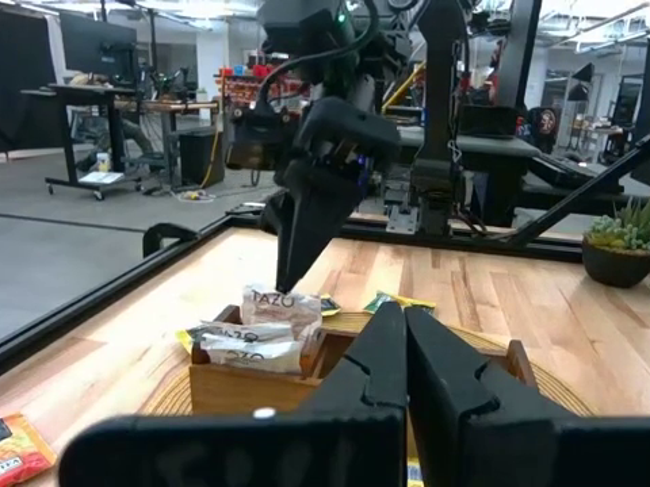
Seen from the camera, the surface at (136,382) lies at a depth of 0.4 metres.
Seen from the camera, the surface at (299,137) lies at a depth of 0.3 metres.
Seen from the camera, the surface at (69,95) lies at a depth of 3.7 metres.
Seen from the camera, the surface at (103,37) lies at a depth of 3.7 metres.
Seen from the camera, the surface at (286,244) lies at a depth of 0.3 metres.
Seen from the camera, the surface at (99,65) lies at a depth of 3.7 metres.
